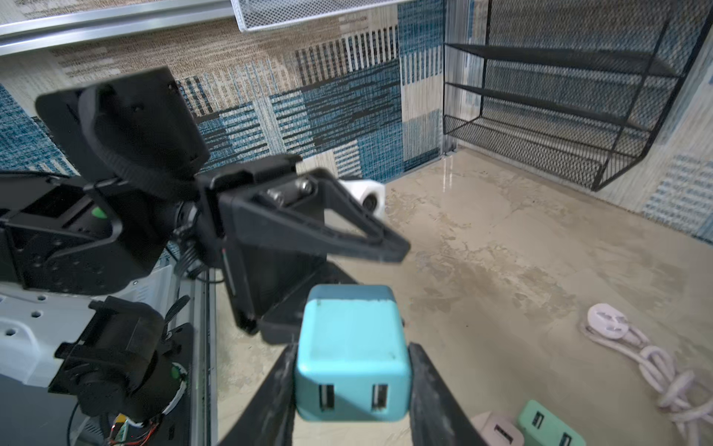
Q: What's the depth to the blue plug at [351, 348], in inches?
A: 3.4
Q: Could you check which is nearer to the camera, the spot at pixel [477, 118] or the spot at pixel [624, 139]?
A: spot at pixel [624, 139]
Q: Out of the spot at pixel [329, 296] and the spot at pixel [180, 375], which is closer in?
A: spot at pixel [329, 296]
